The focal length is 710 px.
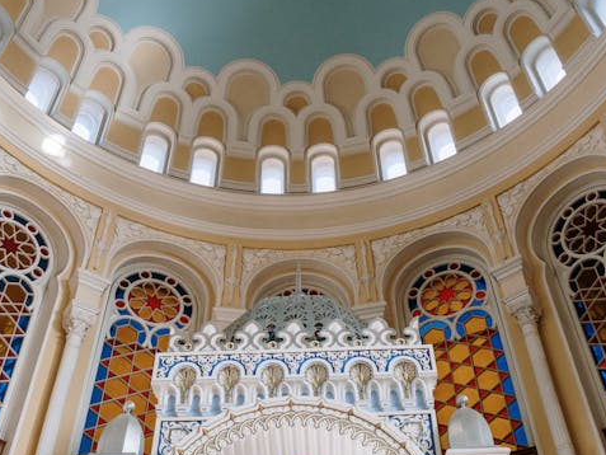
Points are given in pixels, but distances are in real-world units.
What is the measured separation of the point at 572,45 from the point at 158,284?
808 centimetres

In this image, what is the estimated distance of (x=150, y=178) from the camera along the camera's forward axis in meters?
12.9

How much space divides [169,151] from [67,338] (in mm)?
4948

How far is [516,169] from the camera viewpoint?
1183 cm

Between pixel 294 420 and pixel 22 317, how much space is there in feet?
18.6

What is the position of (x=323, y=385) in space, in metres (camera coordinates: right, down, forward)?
(0.19, 1.50, 6.74)

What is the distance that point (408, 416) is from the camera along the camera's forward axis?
6.45 m

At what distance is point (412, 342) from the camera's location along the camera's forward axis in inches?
278

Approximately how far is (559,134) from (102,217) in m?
7.54

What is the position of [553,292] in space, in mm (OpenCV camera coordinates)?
(3637, 954, 10473)

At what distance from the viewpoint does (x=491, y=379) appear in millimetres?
10332

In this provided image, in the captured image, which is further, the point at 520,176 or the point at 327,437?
the point at 520,176

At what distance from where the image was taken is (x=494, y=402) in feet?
33.0

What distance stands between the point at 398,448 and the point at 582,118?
6983mm

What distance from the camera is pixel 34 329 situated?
10326 millimetres

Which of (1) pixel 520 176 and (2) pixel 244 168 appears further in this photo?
(2) pixel 244 168

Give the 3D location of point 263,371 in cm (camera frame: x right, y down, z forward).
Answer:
(-38, 139, 685)

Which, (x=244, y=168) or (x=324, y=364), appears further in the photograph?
(x=244, y=168)

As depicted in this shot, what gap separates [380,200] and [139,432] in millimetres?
7802

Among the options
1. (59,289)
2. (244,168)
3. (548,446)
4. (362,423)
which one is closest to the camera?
(362,423)

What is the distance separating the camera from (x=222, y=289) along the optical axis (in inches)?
479

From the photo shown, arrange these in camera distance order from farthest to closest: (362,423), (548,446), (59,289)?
1. (59,289)
2. (548,446)
3. (362,423)

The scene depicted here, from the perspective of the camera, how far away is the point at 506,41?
13.2 meters
